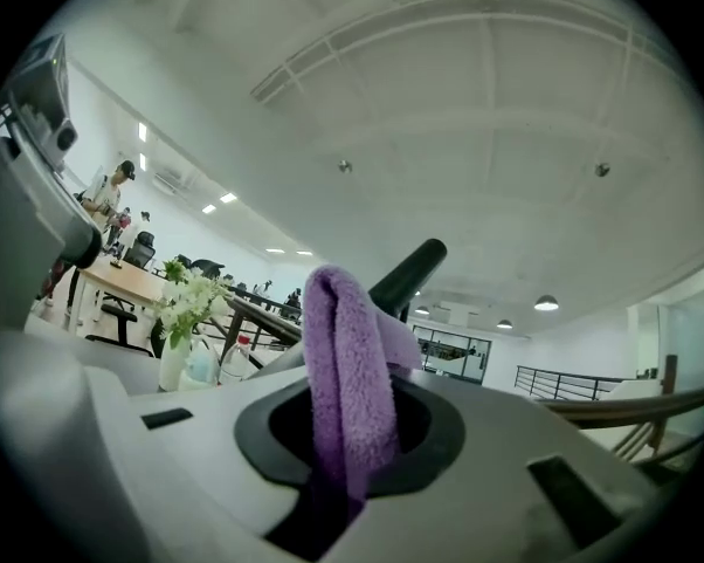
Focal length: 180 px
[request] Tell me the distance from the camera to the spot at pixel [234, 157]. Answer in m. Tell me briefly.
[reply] It's 1.8 meters away.
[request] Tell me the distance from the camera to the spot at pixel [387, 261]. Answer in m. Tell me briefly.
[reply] It's 5.0 meters away.
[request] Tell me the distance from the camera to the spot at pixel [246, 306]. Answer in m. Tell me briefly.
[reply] It's 0.9 meters away.
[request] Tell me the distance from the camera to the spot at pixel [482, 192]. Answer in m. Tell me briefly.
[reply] It's 2.2 meters away.
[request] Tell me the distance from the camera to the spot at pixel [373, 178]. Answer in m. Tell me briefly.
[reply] It's 2.7 meters away.
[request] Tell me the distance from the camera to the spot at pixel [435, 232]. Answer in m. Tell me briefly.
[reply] It's 3.5 meters away.
